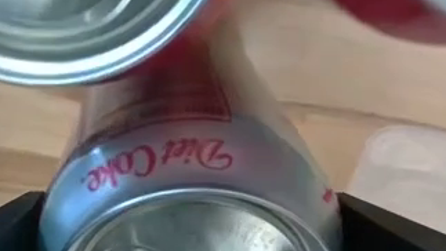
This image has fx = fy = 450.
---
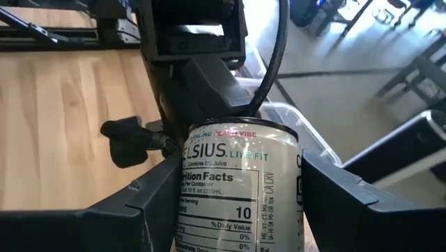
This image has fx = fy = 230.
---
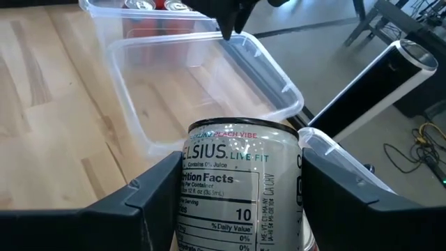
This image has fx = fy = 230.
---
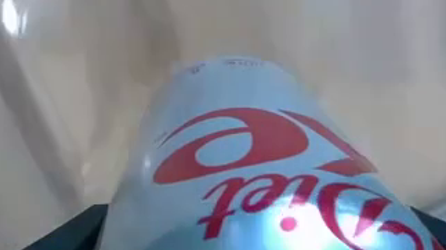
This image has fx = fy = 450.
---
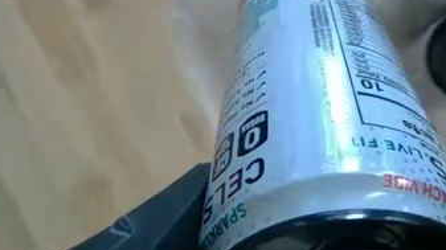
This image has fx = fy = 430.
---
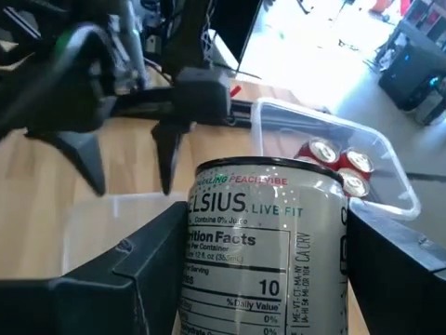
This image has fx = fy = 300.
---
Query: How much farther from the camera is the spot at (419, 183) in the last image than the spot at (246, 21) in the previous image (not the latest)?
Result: 2117 mm
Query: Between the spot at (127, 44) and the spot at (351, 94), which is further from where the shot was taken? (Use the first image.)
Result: the spot at (351, 94)
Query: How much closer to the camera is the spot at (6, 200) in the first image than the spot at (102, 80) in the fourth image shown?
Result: 94 mm
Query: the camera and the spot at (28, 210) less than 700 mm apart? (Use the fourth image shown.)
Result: yes
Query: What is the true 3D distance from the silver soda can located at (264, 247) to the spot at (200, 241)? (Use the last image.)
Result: about 19 mm
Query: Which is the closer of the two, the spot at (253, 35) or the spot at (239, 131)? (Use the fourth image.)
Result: the spot at (239, 131)
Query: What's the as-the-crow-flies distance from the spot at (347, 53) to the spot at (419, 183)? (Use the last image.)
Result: about 2120 mm
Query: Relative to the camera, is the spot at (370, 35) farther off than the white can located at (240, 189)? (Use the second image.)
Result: yes
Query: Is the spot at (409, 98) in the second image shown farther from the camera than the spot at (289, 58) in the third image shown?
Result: yes
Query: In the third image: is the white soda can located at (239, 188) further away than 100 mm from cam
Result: no
